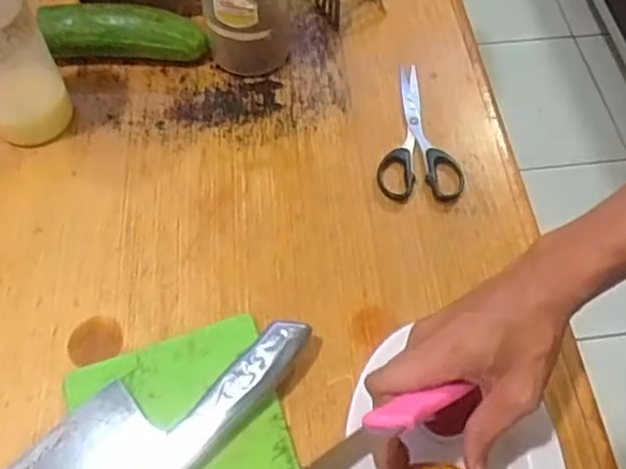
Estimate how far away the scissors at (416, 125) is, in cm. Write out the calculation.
Edge pixels: (400, 68), (458, 198)
Actual size across the line of sight ≈ 13.2 cm
Apparent size = √((458 − 400)² + (198 − 68)²) = 142 px
Focal length ≈ 640 px
Depth = focal length × actual size / apparent size = 640 × 13.2 / 142 = 59.5 cm
